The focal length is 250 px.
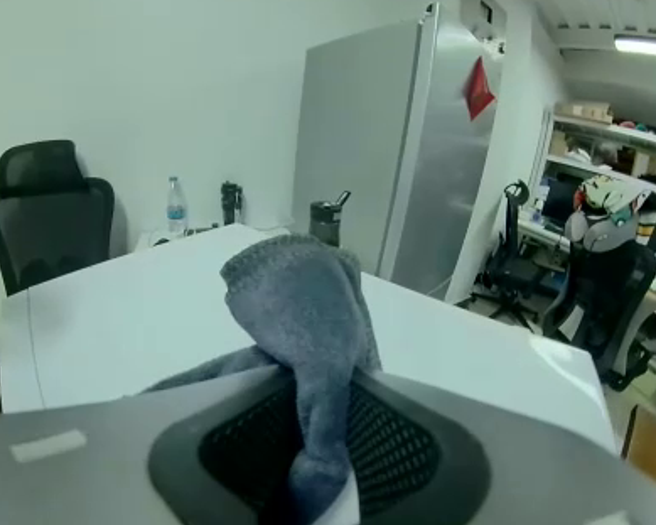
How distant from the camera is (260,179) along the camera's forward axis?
1.023m

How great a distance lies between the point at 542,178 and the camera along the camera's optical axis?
6.985ft

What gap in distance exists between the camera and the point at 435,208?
0.705m

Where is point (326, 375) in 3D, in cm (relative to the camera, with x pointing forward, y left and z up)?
(8.7, 0.1, -4.0)

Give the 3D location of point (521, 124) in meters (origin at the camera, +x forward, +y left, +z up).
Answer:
(1.696, -1.697, 1.177)

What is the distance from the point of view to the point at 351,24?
85.4 cm

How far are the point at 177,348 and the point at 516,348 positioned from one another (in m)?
0.262

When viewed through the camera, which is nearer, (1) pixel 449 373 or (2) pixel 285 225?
(1) pixel 449 373

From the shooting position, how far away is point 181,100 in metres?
0.742

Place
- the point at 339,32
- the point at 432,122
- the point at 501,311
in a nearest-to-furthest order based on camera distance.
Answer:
1. the point at 432,122
2. the point at 339,32
3. the point at 501,311

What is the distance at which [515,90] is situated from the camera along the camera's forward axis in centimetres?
120.9

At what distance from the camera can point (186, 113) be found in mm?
774

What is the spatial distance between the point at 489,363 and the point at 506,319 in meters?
2.227

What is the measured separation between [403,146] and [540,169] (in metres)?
2.609

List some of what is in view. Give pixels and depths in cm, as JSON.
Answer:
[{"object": "cloth", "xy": [295, 304], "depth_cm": 9.6}]

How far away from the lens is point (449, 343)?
0.619 ft

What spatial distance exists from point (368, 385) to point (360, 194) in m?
0.693

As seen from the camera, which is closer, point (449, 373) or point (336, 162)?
point (449, 373)
